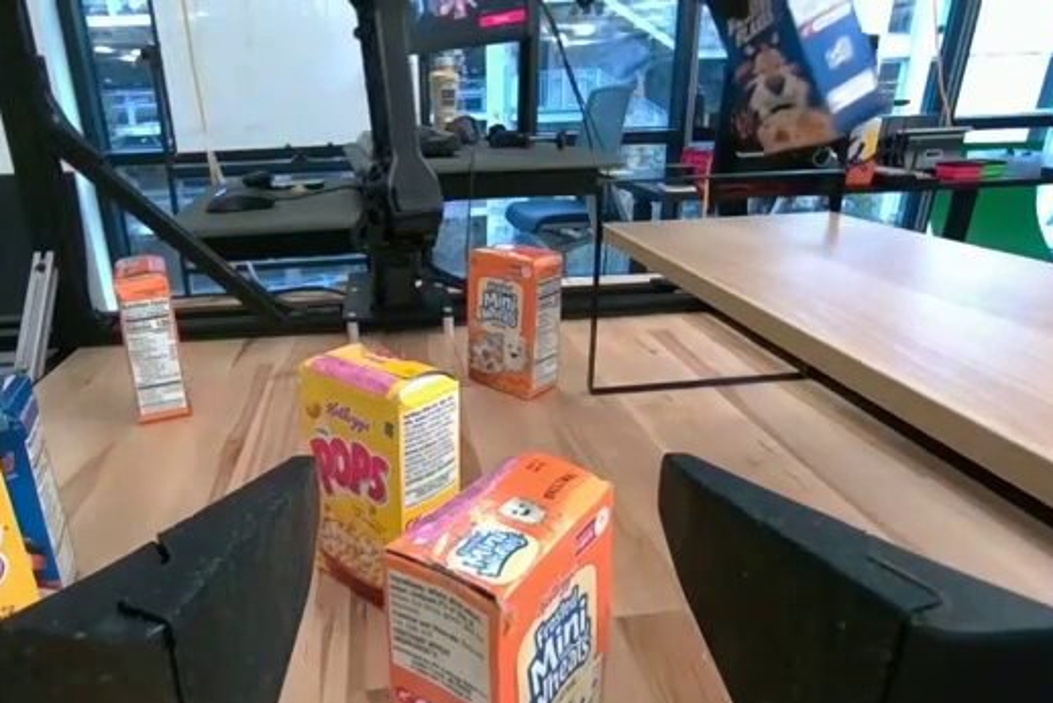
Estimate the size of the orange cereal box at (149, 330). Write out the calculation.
Actual size: about 13.4 cm
Edges: (137, 258), (164, 419)
Size in the image = sqrt((164 - 137)^2 + (419 - 258)^2) = 163 px
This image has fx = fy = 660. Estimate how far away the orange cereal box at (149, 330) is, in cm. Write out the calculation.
Depth = focal length * actual size / size in the image = 660 * 13.4 / 163 = 54.3 cm
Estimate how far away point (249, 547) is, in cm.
7.7
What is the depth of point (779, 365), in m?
0.62
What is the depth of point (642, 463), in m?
0.47
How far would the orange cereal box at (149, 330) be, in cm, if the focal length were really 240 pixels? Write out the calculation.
Depth = focal length * actual size / size in the image = 240 * 13.4 / 163 = 19.7 cm
